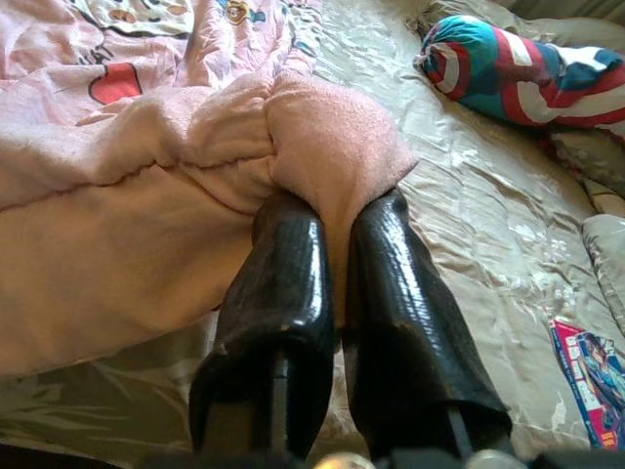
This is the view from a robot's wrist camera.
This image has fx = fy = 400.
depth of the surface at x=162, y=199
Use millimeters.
108
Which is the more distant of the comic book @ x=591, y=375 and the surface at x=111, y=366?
comic book @ x=591, y=375
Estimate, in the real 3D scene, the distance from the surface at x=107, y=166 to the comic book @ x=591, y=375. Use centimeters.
79.5
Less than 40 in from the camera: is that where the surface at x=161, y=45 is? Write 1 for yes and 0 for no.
1
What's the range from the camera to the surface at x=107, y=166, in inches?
4.6
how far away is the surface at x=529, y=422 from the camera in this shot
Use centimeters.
52.4
